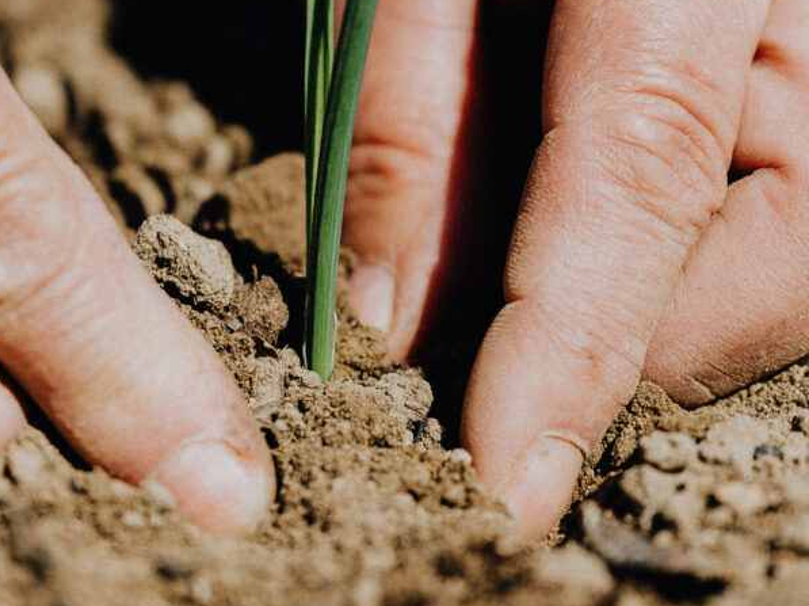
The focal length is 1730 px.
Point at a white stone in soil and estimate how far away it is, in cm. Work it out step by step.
Location: (186, 260)
Endpoints: (140, 227), (233, 294)
Size in the image = √((233 − 140)² + (294 − 227)²) = 115 px
Real size ≈ 1.6 cm
Depth = focal length × real size / size in the image = 1730 × 1.6 / 115 = 24.1 cm
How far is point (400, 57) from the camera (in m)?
0.28
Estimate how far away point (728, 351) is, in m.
0.24
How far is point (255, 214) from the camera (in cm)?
25.9
